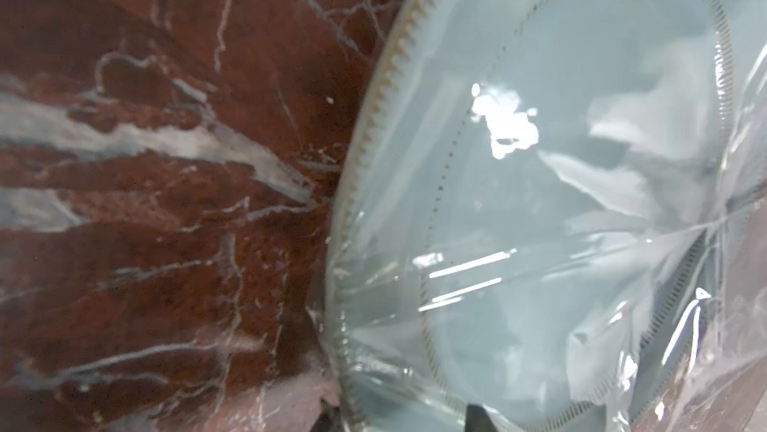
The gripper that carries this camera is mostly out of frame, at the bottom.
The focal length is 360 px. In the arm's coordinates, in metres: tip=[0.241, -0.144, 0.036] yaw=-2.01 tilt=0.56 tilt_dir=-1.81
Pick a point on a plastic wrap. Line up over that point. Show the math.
Plastic wrap: at (647, 137)
Going straight down, the gripper lands at: (384, 396)
Offset right in the image: about 0.104 m
Offset up in the image: about 0.062 m
Image right, in the arm's axes = (cos(yaw), sin(yaw)) = (cos(-2.01), sin(-2.01)) = (-0.425, -0.905)
Image up, in the arm's axes = (-sin(yaw), cos(yaw)) = (0.905, -0.425)
Move = offset right * image right + offset up * image up = 0.104 * (-0.425, -0.905) + 0.062 * (0.905, -0.425) = (0.012, -0.120) m
New position = tip + move = (0.241, -0.144) + (0.012, -0.120) = (0.253, -0.264) m
Length of the move = sqrt(0.012^2 + (-0.120)^2) = 0.121 m
Lined up before the move (within 0.02 m)? 0.121 >= 0.02, so no
